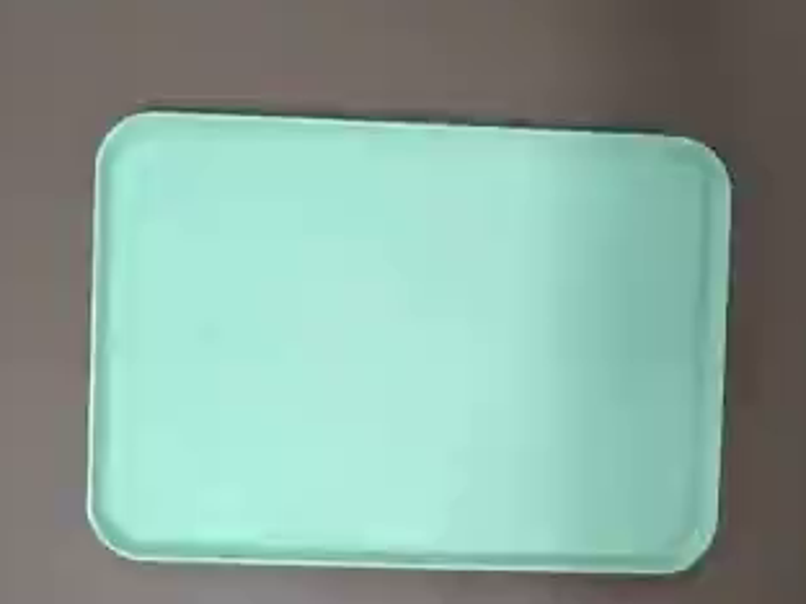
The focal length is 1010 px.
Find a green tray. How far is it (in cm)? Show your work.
Location: (391, 344)
Endpoints: (93, 333), (721, 356)
Apparent size = √((721 - 93)² + (356 - 333)²) = 628 px
True size ≈ 38.5 cm
Depth = focal length × true size / apparent size = 1010 × 38.5 / 628 = 61.9 cm
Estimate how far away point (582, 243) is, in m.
0.62
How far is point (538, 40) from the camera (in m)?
0.62
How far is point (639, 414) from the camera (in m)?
0.63
